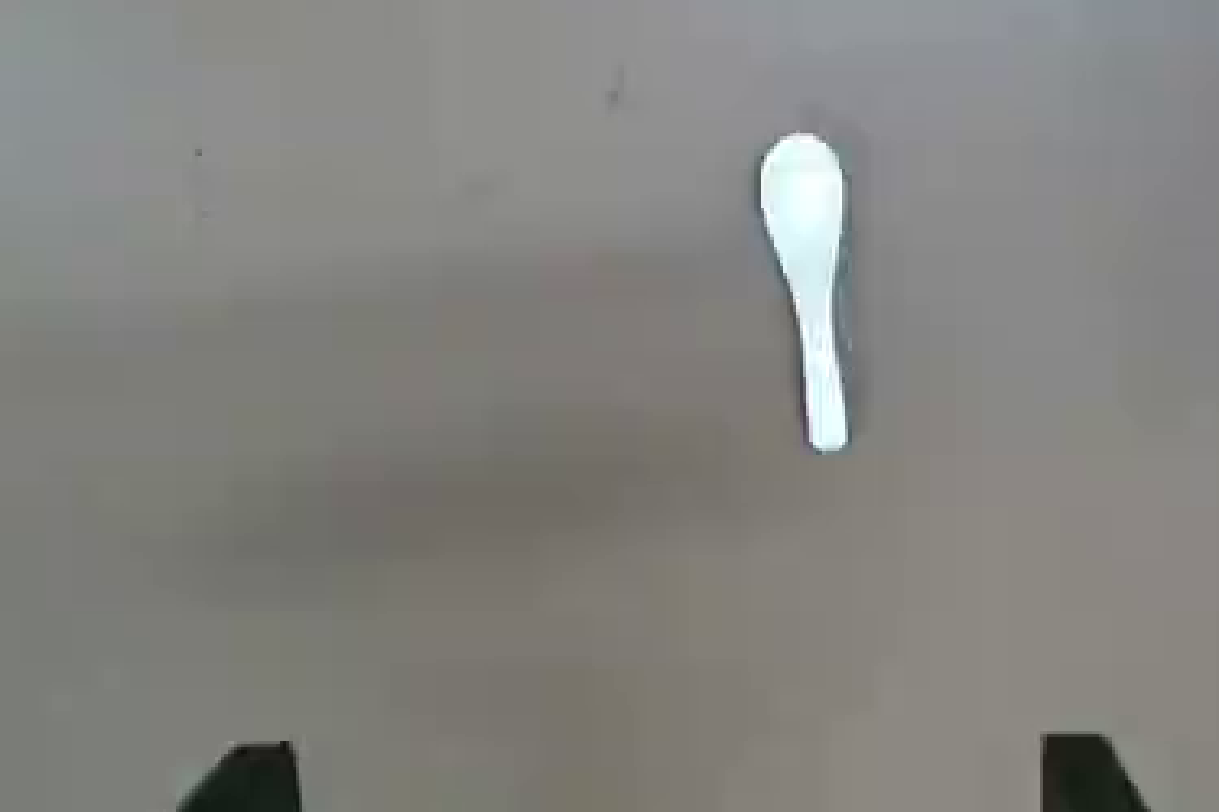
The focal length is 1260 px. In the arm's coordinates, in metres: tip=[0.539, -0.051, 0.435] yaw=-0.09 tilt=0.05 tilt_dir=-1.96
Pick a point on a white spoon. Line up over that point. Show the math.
White spoon: at (801, 170)
Going straight down, the gripper lands at: (750, 270)
Gap right in the picture ≈ 0.023 m
Gap up in the picture ≈ 0.045 m
Picture right, in the arm's axes = (cos(yaw), sin(yaw)) = (cos(-0.09), sin(-0.09)) = (0.996, -0.090)
Picture up, in the arm's axes = (-sin(yaw), cos(yaw)) = (0.090, 0.996)
Move = gap right · picture right + gap up · picture up = 0.023 · (0.996, -0.090) + 0.045 · (0.090, 0.996) = (0.027, 0.043) m
Goal = tip + move = (0.539, -0.051) + (0.027, 0.043) = (0.566, -0.008) m
Distance to move = √(0.027² + 0.043²) = 0.051 m
Lined up before moving (within 0.02 m)? 0.051 ≥ 0.02, so no
